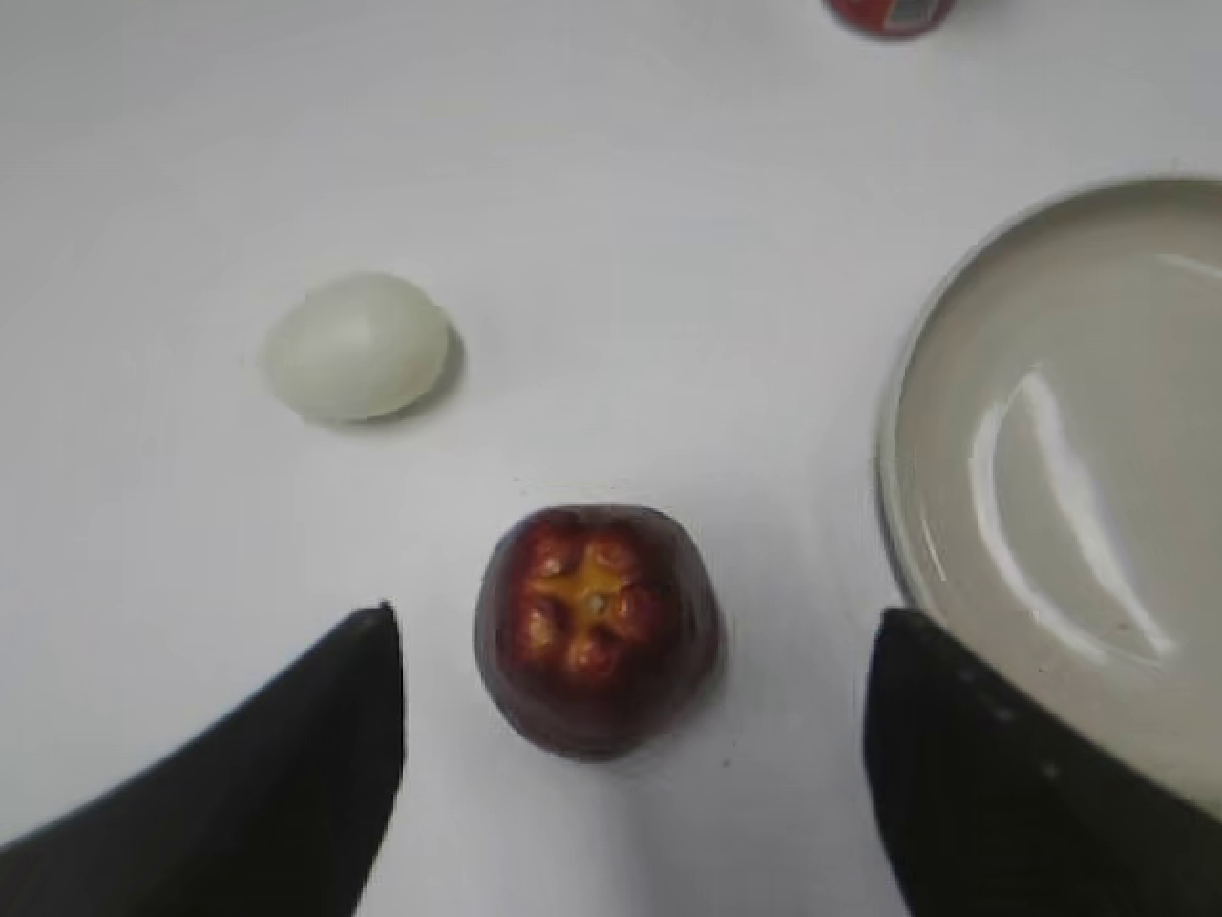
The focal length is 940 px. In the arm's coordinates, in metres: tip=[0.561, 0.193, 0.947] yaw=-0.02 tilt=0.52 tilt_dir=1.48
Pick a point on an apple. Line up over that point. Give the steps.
Apple: pixel (596, 616)
Spot straight below the gripper: (602, 627)
Gap right in the image ≈ -0.002 m
Gap up in the image ≈ 0.003 m
Image right, in the arm's axes = (cos(yaw), sin(yaw)) = (cos(-0.02), sin(-0.02)) = (1.000, -0.020)
Image up, in the arm's axes = (-sin(yaw), cos(yaw)) = (0.020, 1.000)
Move = gap right × image right + gap up × image up = -0.002 × (1.000, -0.020) + 0.003 × (0.020, 1.000) = (-0.002, 0.003) m
New position = tip + move = (0.561, 0.193) + (-0.002, 0.003) = (0.559, 0.196) m
Length of the move = √((-0.002)² + 0.003²) = 0.004 m
Lined up before the move (within 0.02 m)? 0.004 < 0.02, so yes
